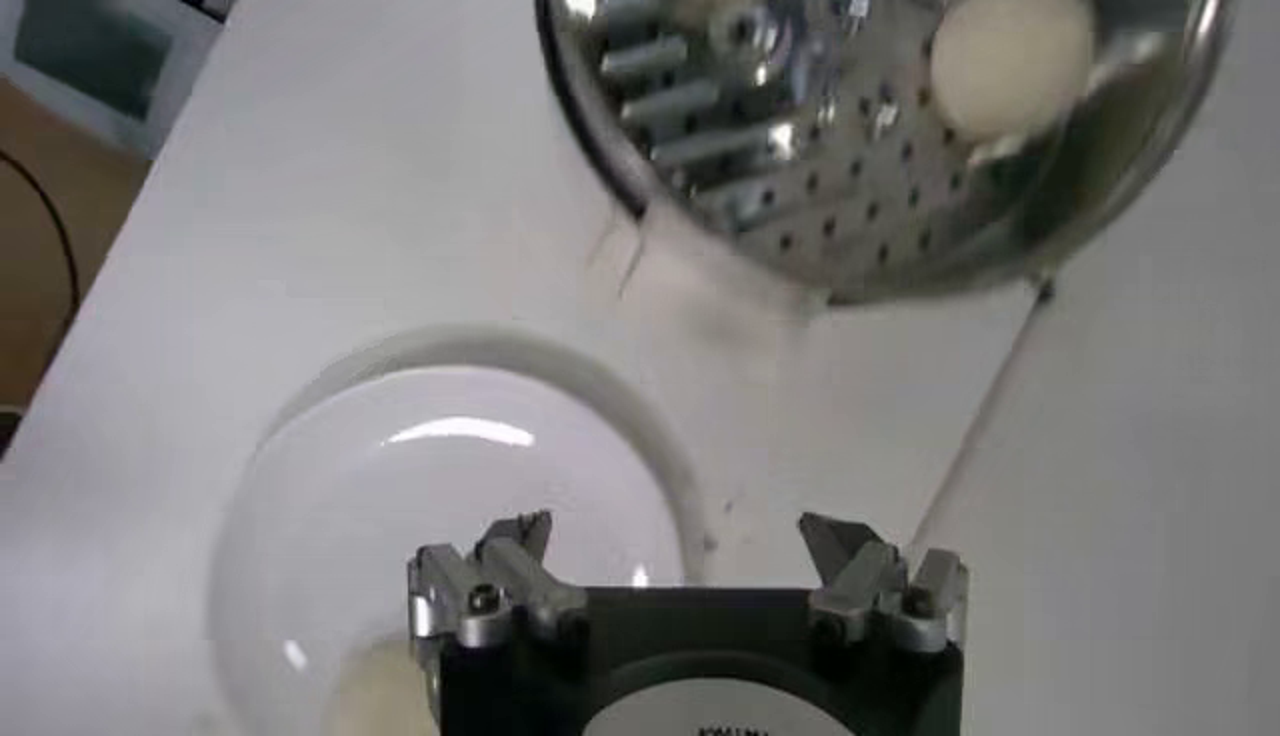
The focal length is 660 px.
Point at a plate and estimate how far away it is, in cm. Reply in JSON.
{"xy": [447, 449], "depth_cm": 44.9}
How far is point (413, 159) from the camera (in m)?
0.436
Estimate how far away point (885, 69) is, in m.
0.326
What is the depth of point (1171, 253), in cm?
52.5
